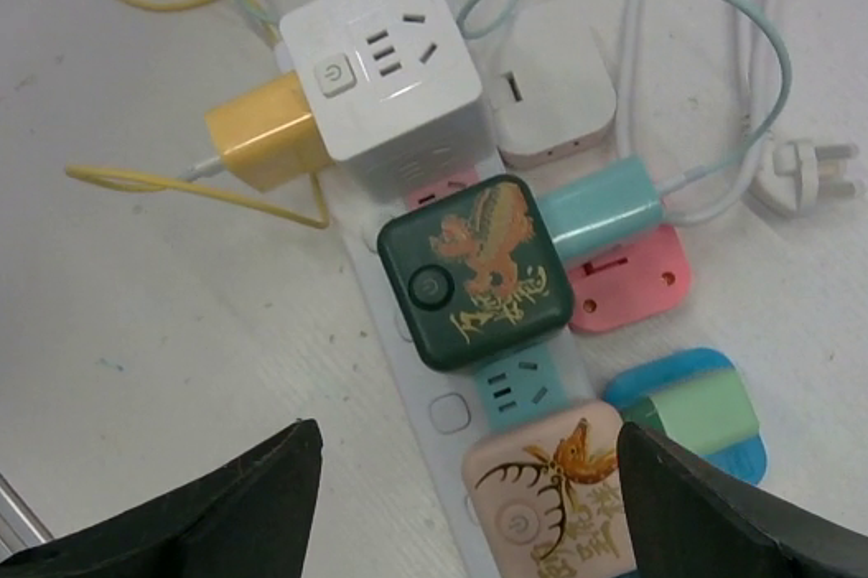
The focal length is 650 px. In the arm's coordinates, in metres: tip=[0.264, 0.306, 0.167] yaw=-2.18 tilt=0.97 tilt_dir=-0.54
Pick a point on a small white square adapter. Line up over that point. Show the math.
Small white square adapter: at (379, 56)
Going straight down, the gripper lands at: (493, 430)
Error right in the image: about -0.040 m
Error up in the image: about 0.132 m
Image right, in the arm's axes = (cos(yaw), sin(yaw)) = (cos(-2.18), sin(-2.18)) = (-0.572, -0.820)
Image up, in the arm's axes = (-sin(yaw), cos(yaw)) = (0.820, -0.572)
Move = error right * image right + error up * image up = -0.040 * (-0.572, -0.820) + 0.132 * (0.820, -0.572) = (0.131, -0.043) m
New position = tip + move = (0.264, 0.306) + (0.131, -0.043) = (0.395, 0.263) m
Length of the move = sqrt(0.131^2 + (-0.043)^2) = 0.138 m
Lined up before the move (within 0.02 m)? 0.138 >= 0.02, so no
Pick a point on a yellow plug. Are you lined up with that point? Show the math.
Yellow plug: at (266, 134)
Going straight down, the gripper lands at: (493, 430)
Error right in the image: about -0.088 m
Error up in the image: about 0.113 m
Image right, in the arm's axes = (cos(yaw), sin(yaw)) = (cos(-2.18), sin(-2.18)) = (-0.572, -0.820)
Image up, in the arm's axes = (-sin(yaw), cos(yaw)) = (0.820, -0.572)
Move = error right * image right + error up * image up = -0.088 * (-0.572, -0.820) + 0.113 * (0.820, -0.572) = (0.143, 0.008) m
New position = tip + move = (0.264, 0.306) + (0.143, 0.008) = (0.407, 0.314) m
Length of the move = sqrt(0.143^2 + 0.008^2) = 0.143 m
Lined up (within 0.02 m)? 0.143 >= 0.02, so no
